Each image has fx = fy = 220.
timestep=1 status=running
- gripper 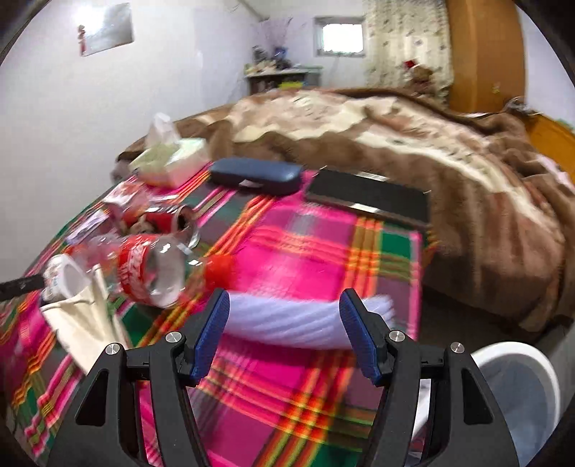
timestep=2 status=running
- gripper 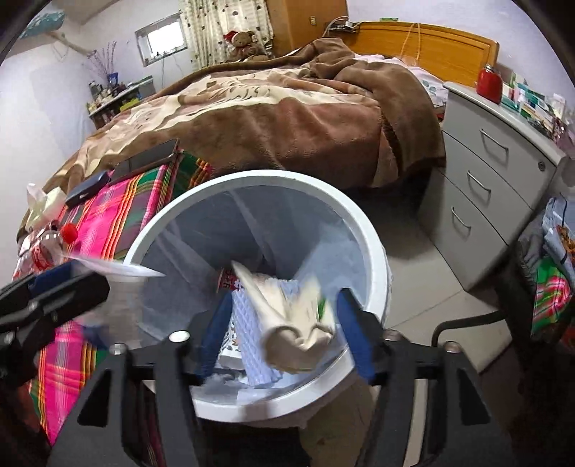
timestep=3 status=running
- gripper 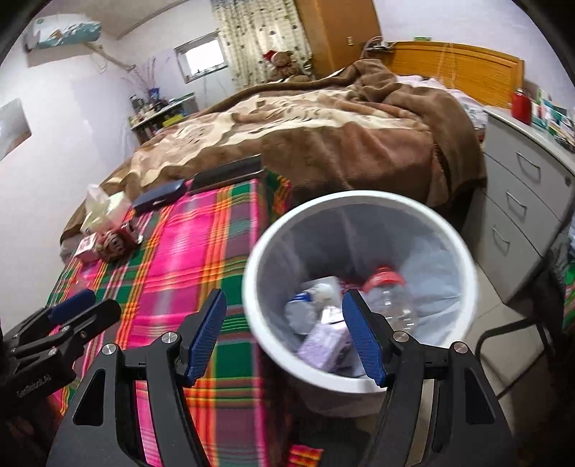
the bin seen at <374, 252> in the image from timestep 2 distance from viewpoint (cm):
16
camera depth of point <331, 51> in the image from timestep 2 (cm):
96
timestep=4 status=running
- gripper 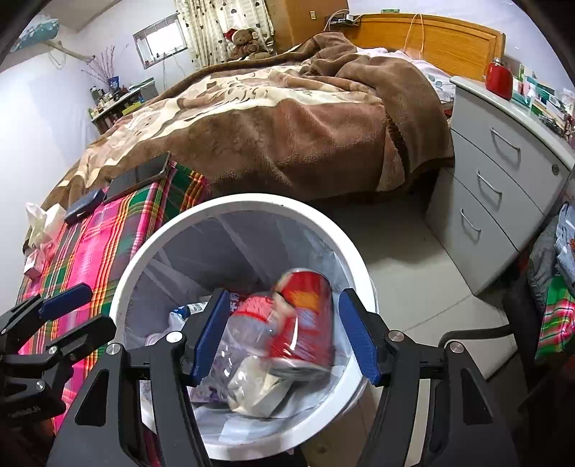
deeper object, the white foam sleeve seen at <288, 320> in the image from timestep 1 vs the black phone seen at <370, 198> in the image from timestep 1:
black phone
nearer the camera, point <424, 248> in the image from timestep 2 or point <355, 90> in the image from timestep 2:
point <355, 90> in the image from timestep 2
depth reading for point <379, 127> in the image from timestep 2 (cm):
50
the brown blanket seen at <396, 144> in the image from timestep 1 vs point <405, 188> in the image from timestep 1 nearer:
point <405, 188> in the image from timestep 1
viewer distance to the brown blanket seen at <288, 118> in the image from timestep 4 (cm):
49
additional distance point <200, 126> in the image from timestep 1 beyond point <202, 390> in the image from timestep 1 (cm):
50
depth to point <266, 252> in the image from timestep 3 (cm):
25
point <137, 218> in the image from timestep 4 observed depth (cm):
26
